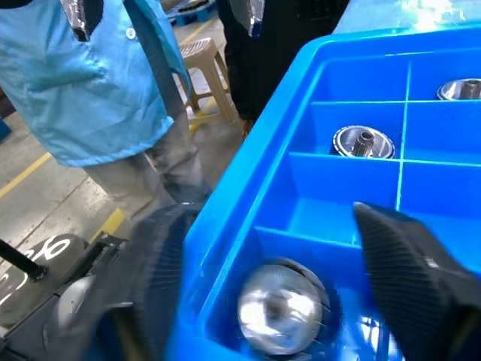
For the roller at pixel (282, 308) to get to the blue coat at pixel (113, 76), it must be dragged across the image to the left.
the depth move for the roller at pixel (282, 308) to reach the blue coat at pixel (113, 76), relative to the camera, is farther
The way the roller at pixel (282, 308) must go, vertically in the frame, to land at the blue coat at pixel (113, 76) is up.
